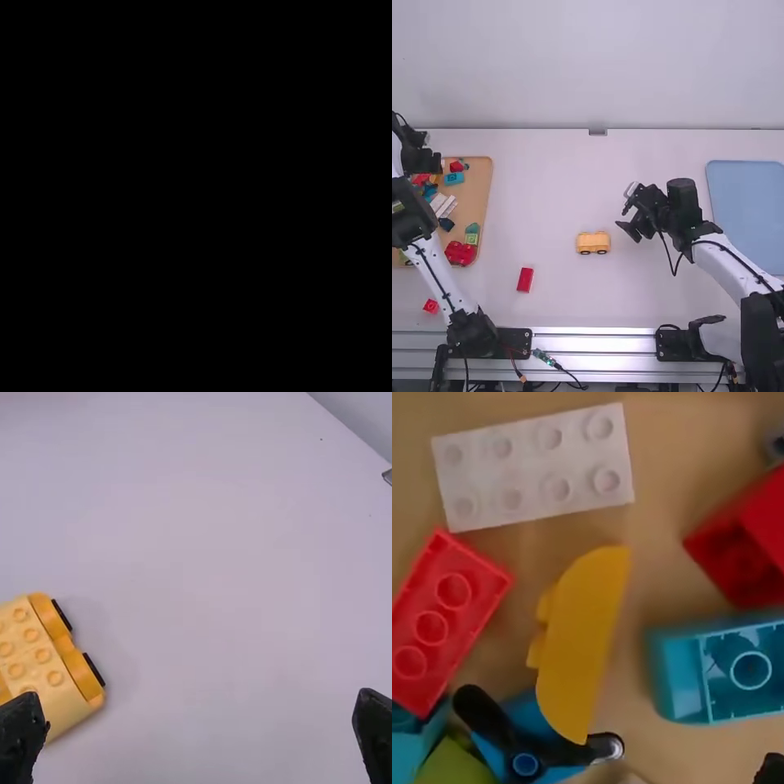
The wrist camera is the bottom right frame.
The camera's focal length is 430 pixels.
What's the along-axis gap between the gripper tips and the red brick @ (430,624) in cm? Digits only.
7.3
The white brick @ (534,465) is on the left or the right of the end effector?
left
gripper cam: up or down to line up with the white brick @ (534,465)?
up
